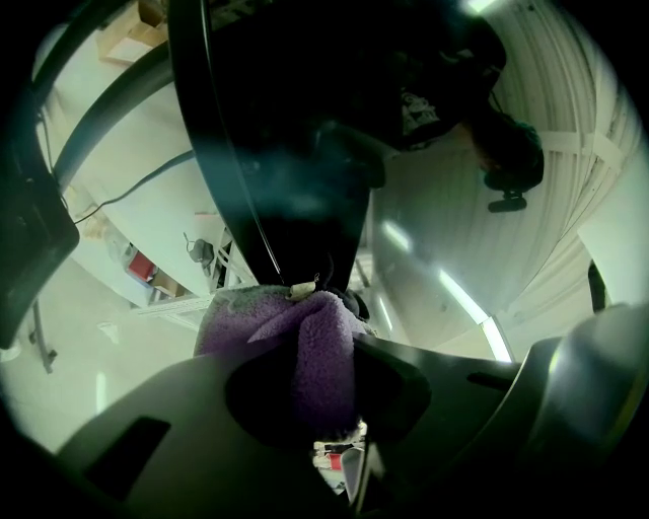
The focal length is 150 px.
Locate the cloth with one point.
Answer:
(310, 341)

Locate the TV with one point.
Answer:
(273,152)

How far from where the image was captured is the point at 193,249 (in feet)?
1.557

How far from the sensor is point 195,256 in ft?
1.587
